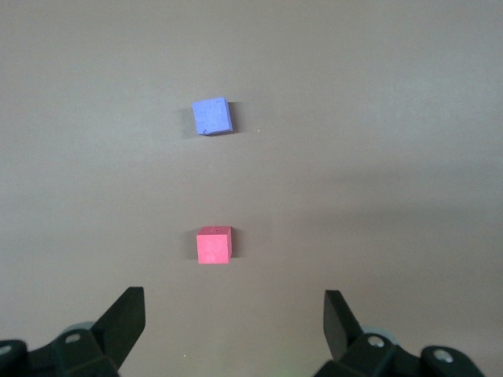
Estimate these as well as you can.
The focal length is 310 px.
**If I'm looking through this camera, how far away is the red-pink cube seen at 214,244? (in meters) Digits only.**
0.594

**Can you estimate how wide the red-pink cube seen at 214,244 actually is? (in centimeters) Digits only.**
6.9

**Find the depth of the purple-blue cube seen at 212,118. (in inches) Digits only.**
21.9

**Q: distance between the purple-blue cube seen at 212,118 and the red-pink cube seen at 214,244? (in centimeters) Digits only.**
24.1

